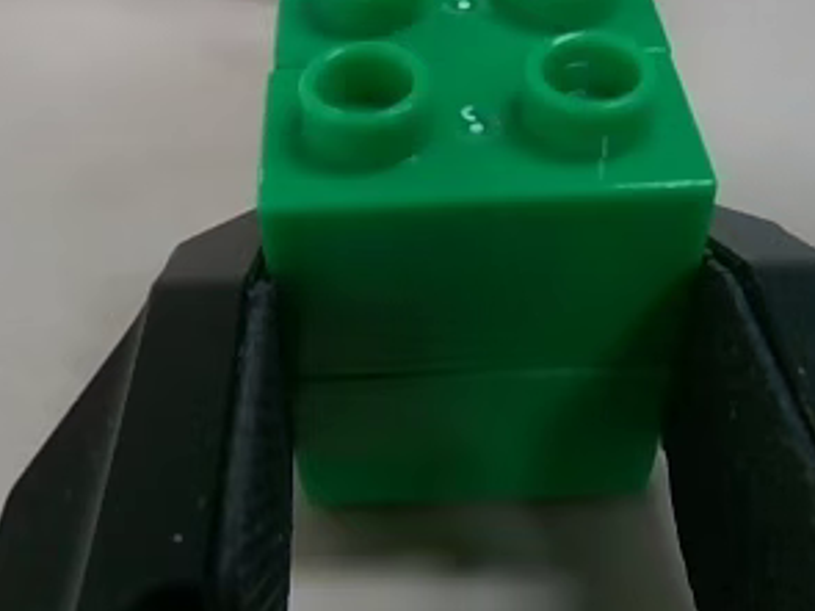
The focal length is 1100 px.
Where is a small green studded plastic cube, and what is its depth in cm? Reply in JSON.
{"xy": [487, 186], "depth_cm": 7.9}
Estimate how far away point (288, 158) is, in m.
0.083
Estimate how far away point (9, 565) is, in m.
0.065
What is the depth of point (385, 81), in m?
0.088
